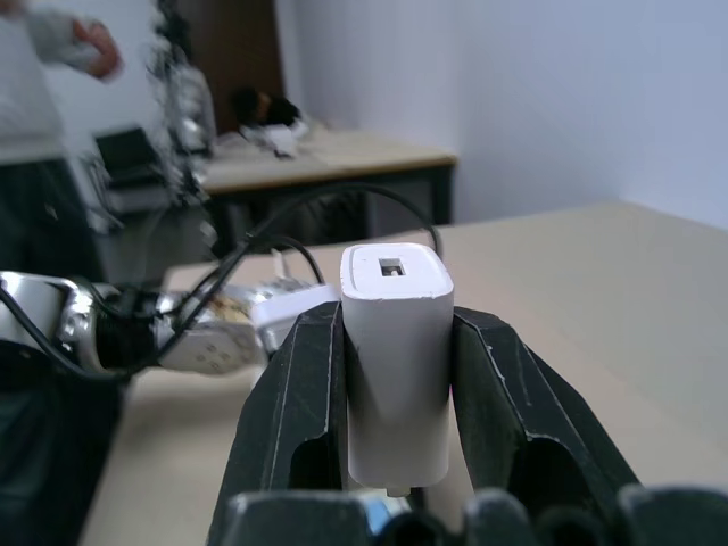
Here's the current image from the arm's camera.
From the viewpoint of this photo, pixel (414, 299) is 8.1 cm away.
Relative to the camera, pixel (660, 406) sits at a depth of 33.3 cm.
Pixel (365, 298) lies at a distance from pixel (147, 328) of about 26.7 cm.
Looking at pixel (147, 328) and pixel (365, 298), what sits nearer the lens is pixel (365, 298).
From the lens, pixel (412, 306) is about 8.2 cm away.
